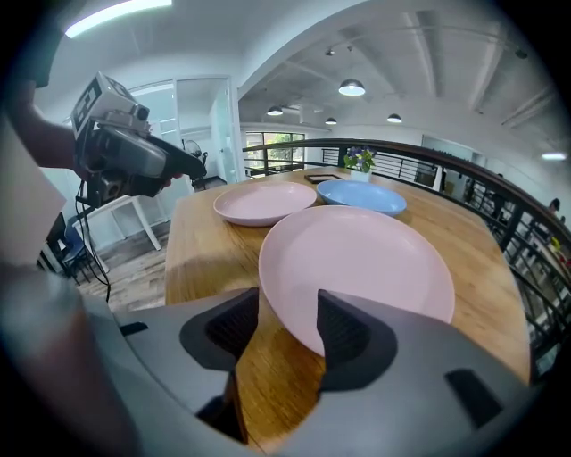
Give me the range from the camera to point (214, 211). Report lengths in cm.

33.8 centimetres.

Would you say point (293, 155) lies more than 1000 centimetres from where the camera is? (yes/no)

No.

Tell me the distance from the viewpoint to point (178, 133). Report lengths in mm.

1564 millimetres.

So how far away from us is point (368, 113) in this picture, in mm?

3730 millimetres.

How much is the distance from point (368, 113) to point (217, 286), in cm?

645.0 centimetres.

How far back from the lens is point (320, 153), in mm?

6189 millimetres.

